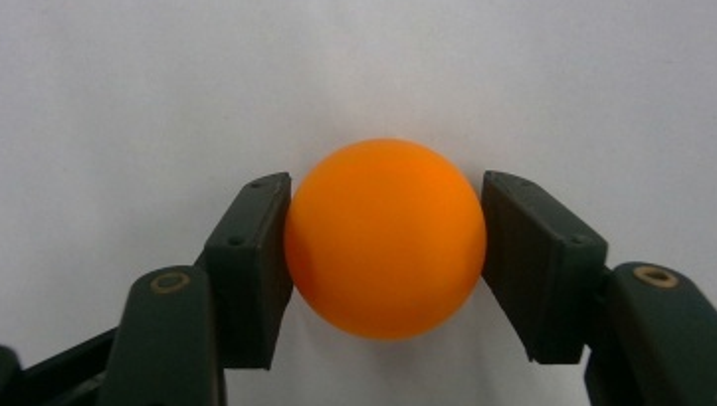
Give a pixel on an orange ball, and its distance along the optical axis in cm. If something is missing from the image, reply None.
(387, 238), 7.4 centimeters
